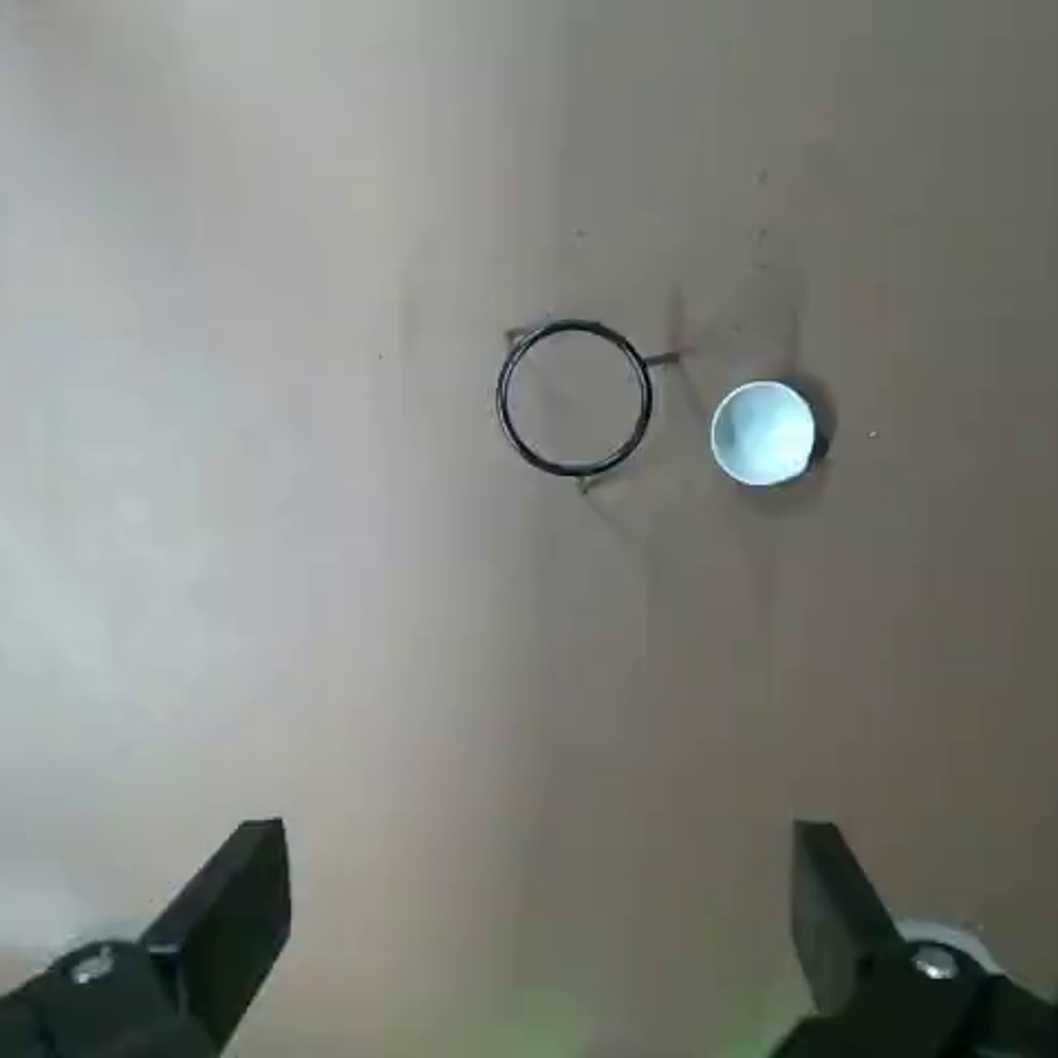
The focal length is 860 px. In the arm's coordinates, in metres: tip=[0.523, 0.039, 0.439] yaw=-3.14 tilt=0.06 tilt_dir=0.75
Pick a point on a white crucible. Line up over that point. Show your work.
White crucible: pixel (765, 430)
Where the gripper would land: (610, 514)
Error right in the image ≈ 0.103 m
Error up in the image ≈ 0.057 m
Image right, in the arm's axes = (cos(yaw), sin(yaw)) = (cos(-3.14), sin(-3.14)) = (-1.000, -0.002)
Image up, in the arm's axes = (-sin(yaw), cos(yaw)) = (0.002, -1.000)
Move = error right × image right + error up × image up = 0.103 × (-1.000, -0.002) + 0.057 × (0.002, -1.000) = (-0.103, -0.057) m
Goal = tip + move = (0.523, 0.039) + (-0.103, -0.057) = (0.420, -0.018) m
Length of the move = √((-0.103)² + (-0.057)²) = 0.118 m
Lined up before the move (within 0.02 m)? 0.118 ≥ 0.02, so no
